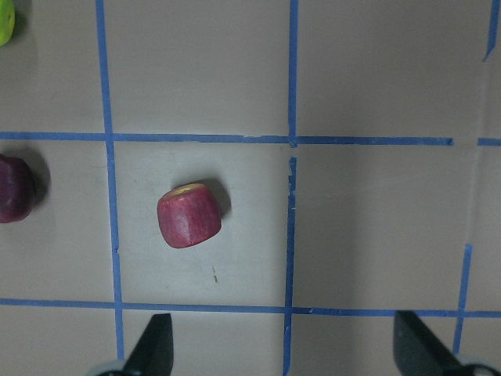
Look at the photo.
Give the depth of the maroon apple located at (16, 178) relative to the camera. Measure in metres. Estimated at 0.447 metres.
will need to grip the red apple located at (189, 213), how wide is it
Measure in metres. Probably around 0.074 metres.
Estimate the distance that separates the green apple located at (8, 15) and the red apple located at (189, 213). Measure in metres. Looks like 0.314 metres.
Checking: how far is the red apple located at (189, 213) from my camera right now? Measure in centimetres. Depth: 43.6 centimetres.
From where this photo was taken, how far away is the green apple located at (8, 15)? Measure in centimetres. Looks like 42.2 centimetres.
